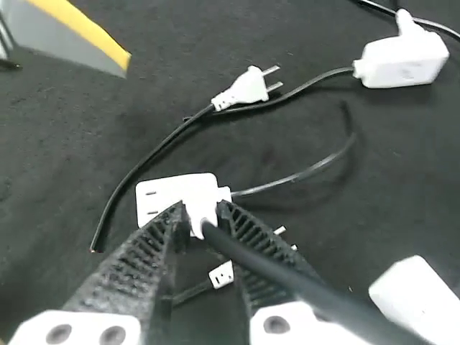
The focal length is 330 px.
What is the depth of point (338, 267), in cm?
19.2
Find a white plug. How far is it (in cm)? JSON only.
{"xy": [407, 59], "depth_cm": 21.8}
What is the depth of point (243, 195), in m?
0.210
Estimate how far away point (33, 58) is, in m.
0.272
